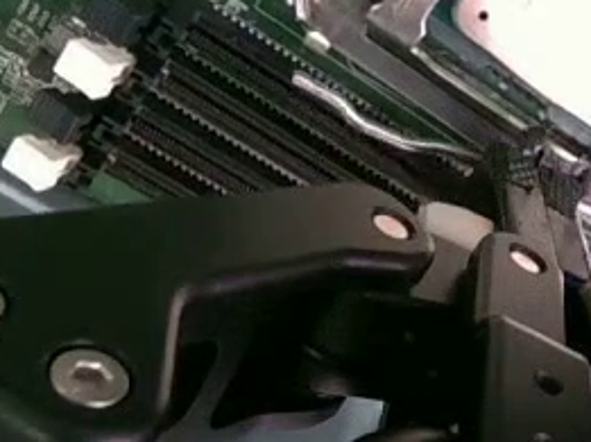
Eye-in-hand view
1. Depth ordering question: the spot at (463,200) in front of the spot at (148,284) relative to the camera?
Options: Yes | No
No
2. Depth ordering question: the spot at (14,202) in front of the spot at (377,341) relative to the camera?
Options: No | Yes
No
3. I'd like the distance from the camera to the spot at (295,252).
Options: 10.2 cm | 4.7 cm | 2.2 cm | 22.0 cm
10.2 cm
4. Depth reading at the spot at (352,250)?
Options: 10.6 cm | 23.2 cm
10.6 cm
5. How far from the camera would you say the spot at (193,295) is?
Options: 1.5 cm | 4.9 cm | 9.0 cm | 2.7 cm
9.0 cm
